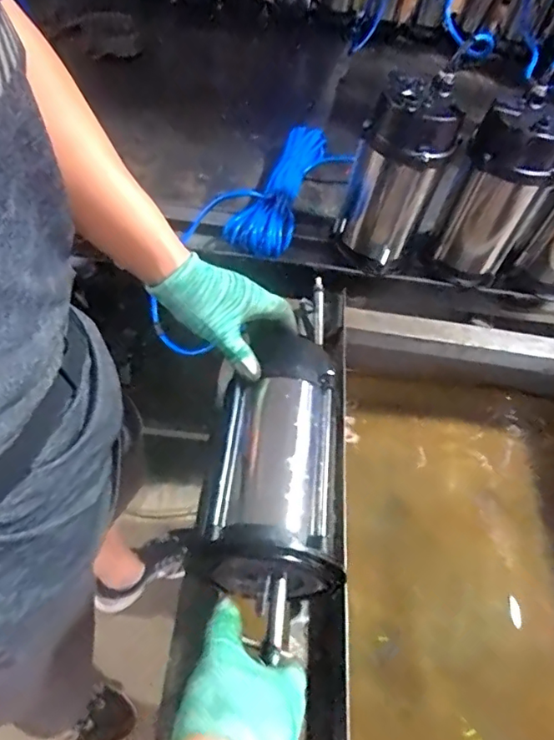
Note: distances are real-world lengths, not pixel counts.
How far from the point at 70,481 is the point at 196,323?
0.624 ft

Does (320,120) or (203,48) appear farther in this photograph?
(203,48)

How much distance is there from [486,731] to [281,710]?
43.4cm

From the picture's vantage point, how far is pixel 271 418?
53.1 cm

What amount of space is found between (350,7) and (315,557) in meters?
1.46

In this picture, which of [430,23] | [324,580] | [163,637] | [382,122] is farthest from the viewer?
[430,23]

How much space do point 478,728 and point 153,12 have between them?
1.63 m

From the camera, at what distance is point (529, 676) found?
2.225 ft

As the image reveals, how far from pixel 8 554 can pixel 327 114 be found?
115.3 cm

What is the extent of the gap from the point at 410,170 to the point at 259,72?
0.87 m

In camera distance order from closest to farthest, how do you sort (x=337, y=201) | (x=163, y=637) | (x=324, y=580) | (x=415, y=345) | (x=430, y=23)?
(x=324, y=580) → (x=415, y=345) → (x=337, y=201) → (x=163, y=637) → (x=430, y=23)

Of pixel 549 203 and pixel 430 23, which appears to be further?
pixel 430 23

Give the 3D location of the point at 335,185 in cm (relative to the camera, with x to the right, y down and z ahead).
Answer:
(10.4, -32.5, 94.9)

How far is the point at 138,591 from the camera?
1.17 m

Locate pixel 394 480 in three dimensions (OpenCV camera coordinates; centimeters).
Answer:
(17.6, 16.6, 80.6)

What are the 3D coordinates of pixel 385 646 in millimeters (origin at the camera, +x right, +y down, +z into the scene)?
(141, 357, 695)

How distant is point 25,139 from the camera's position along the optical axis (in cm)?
30.1

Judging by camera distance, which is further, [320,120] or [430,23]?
[430,23]

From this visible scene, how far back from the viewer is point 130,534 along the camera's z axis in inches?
50.69

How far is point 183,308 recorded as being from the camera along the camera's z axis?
1.717ft

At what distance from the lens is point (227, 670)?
0.36 meters

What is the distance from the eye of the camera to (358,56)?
130.0 cm

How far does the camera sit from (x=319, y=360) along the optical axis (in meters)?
0.58
